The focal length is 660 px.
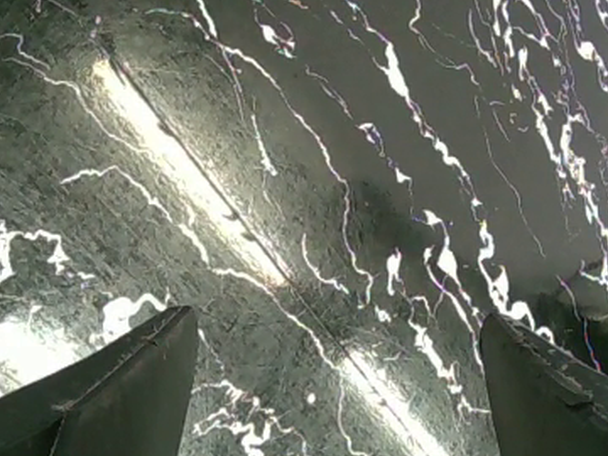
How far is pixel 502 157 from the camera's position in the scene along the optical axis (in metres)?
0.416

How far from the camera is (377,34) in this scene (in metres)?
0.335

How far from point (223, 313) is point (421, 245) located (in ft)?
0.436

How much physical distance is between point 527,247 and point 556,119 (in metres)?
0.102

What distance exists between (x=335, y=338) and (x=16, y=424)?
23.6 centimetres

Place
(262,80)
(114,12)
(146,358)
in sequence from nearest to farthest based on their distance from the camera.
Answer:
(146,358) → (114,12) → (262,80)

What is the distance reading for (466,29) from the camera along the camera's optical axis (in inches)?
15.36

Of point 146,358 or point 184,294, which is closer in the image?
point 146,358

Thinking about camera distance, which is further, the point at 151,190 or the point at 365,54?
the point at 365,54

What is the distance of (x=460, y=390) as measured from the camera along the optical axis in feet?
1.251

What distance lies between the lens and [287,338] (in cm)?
29.1

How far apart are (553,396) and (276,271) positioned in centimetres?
19.8

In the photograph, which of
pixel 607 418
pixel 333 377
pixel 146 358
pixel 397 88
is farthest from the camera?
pixel 397 88

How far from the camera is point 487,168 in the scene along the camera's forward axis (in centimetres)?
40.4

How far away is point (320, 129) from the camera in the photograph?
0.307m

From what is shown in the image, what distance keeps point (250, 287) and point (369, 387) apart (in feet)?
0.301

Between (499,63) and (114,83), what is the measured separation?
265 mm

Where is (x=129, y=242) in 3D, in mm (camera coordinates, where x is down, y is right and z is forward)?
(5, -63, 241)

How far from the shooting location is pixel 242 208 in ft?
0.905

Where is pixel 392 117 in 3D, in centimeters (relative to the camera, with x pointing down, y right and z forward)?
(-5.7, 4.6, 34.2)

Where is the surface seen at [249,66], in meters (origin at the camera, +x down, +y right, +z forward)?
(-0.067, -0.023, 0.280)

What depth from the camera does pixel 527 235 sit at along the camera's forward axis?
1.437 ft

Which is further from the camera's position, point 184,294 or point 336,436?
point 336,436
